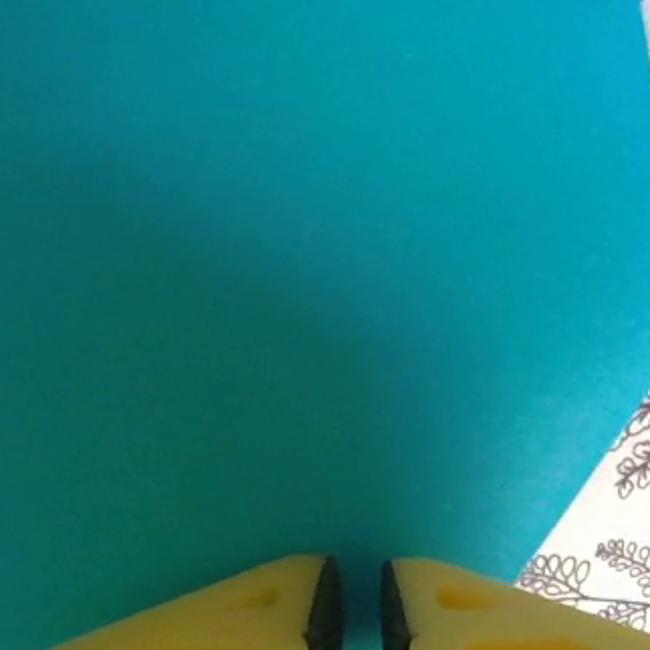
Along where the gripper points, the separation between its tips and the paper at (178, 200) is 0.9 cm.
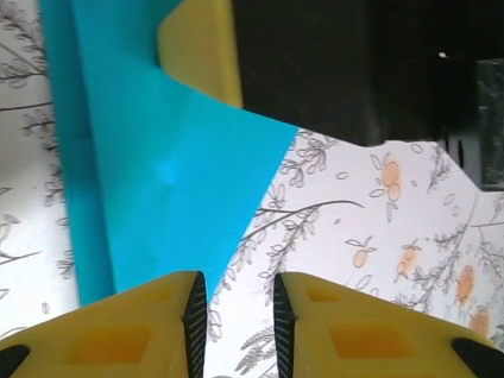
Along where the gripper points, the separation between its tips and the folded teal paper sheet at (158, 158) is 5.8 cm.
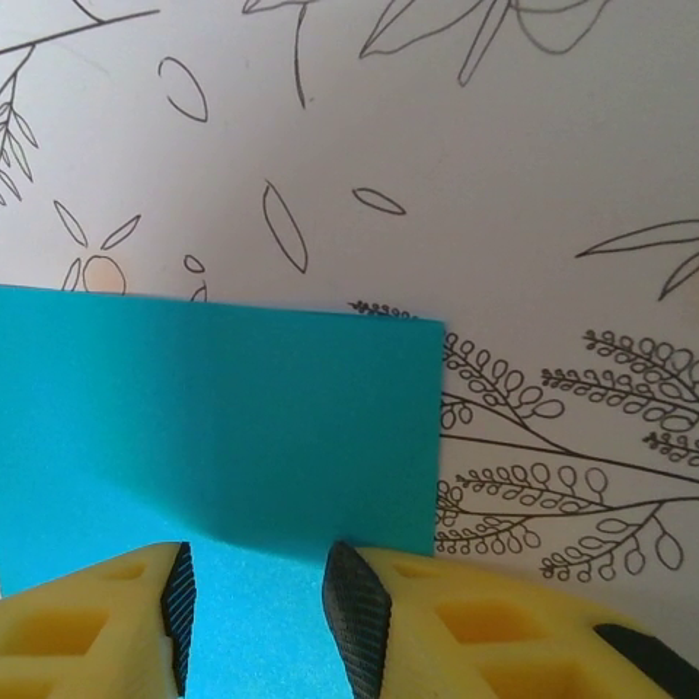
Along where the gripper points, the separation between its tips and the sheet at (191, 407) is 1.3 cm.
